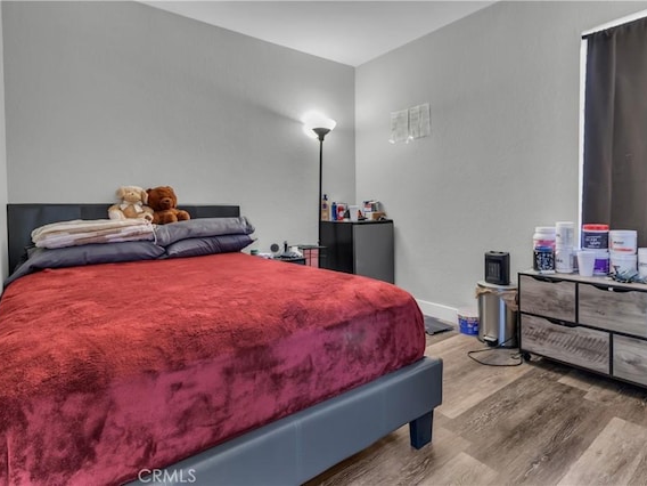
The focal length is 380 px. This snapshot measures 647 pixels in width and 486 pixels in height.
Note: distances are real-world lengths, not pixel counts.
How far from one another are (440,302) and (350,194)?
4.93 feet

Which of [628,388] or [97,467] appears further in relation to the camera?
[628,388]

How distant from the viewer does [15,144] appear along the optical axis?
2461 millimetres

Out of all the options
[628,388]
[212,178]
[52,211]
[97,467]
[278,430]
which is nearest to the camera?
[97,467]

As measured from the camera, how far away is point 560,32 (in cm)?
245

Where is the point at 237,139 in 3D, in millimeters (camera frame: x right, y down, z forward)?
(-741, -893, 3332)

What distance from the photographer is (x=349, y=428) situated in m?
1.26

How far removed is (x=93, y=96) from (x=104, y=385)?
2.54 metres

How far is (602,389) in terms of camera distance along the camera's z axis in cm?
199

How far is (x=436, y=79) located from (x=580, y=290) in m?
2.10

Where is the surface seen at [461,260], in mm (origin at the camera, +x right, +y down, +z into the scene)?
(1163, 148, 3174)

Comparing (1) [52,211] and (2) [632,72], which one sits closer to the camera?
(2) [632,72]

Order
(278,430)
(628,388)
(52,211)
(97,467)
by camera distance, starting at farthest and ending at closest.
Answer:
(52,211) > (628,388) > (278,430) > (97,467)

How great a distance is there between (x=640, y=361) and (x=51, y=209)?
351 centimetres

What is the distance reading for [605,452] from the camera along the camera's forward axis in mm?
1481

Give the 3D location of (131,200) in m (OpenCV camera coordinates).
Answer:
(-1.35, -0.30, 2.73)

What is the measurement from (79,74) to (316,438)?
281 centimetres

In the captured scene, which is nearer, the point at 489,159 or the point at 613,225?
the point at 613,225

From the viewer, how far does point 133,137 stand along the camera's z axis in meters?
2.85

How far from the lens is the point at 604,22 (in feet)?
7.40

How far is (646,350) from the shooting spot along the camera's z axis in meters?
1.84

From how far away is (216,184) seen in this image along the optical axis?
324cm

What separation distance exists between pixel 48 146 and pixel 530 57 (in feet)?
10.9
